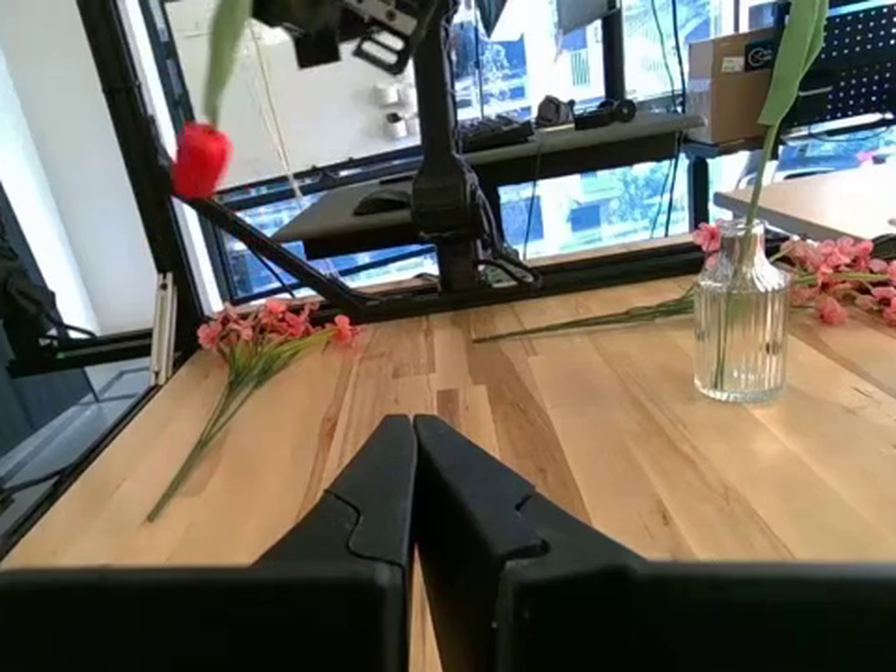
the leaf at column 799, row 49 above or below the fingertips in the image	Above.
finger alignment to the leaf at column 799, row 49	Right by 27 cm and up by 9 cm.
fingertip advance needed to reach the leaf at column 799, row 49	33 cm.
